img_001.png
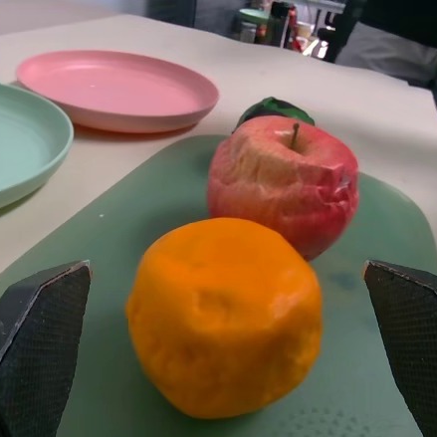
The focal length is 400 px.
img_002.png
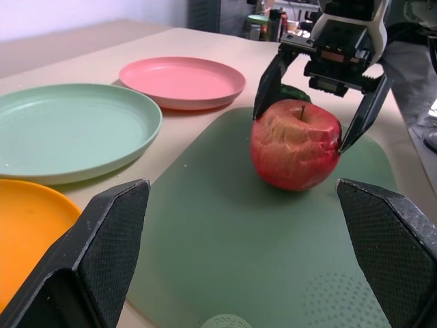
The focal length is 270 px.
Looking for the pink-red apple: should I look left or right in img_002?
right
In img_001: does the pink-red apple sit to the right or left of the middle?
right
